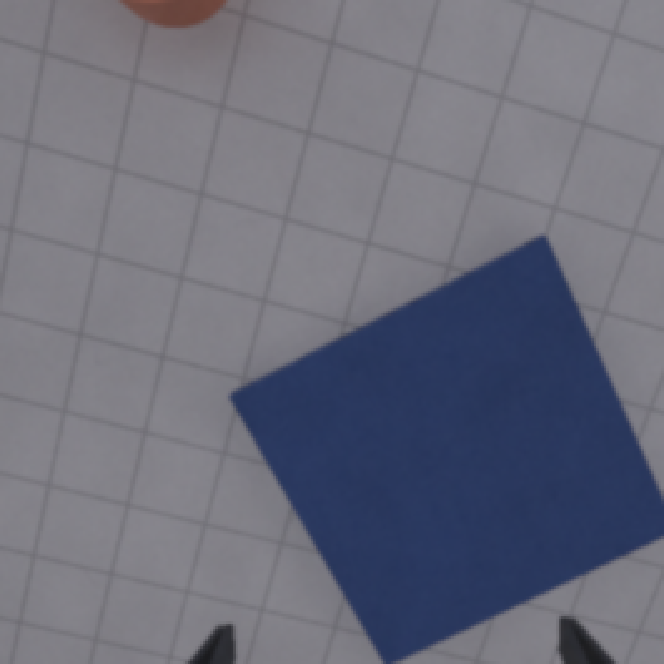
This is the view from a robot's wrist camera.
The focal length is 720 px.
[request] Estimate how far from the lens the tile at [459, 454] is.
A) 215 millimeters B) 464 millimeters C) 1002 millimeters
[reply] A)
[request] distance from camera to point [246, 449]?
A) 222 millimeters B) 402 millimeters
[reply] A)
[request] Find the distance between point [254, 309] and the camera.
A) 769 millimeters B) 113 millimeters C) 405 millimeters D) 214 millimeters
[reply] D)
